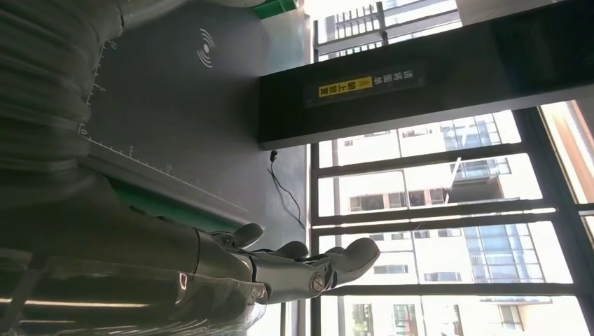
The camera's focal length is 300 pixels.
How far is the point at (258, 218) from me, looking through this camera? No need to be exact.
Its depth is about 19 inches.
